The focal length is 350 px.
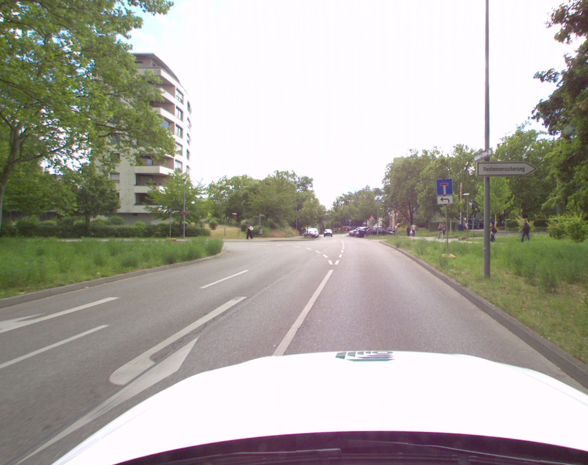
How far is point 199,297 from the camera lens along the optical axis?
303 inches

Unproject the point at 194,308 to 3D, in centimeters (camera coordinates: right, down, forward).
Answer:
(-171, 134, 689)

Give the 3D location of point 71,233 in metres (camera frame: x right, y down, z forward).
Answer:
(-19.86, -0.05, 36.92)

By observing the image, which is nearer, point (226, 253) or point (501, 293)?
point (501, 293)

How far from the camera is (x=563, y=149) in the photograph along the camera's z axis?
254 inches

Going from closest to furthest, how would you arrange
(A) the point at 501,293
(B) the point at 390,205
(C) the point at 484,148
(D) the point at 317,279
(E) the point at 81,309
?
1. (A) the point at 501,293
2. (E) the point at 81,309
3. (D) the point at 317,279
4. (C) the point at 484,148
5. (B) the point at 390,205

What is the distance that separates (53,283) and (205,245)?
8.61 metres

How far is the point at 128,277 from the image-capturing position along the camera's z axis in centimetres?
1092

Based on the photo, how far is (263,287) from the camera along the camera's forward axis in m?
8.65

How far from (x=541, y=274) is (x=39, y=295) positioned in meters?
10.6

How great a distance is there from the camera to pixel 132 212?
54258 millimetres

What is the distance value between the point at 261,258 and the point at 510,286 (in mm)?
11153

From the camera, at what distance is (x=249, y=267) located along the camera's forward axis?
12.9 m

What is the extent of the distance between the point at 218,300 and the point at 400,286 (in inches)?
155

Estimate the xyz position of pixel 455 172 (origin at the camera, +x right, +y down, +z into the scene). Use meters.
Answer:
(23.53, -8.55, 47.24)

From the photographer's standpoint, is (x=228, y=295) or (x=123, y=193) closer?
(x=228, y=295)

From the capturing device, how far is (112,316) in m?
6.55

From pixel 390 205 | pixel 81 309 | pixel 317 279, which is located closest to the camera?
pixel 81 309

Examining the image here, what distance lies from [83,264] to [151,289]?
13.0 feet

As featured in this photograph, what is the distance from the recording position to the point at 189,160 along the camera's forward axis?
219 feet

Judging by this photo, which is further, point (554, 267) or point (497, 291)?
point (554, 267)

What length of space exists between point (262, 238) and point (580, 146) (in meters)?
35.5

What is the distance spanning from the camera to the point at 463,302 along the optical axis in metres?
6.23
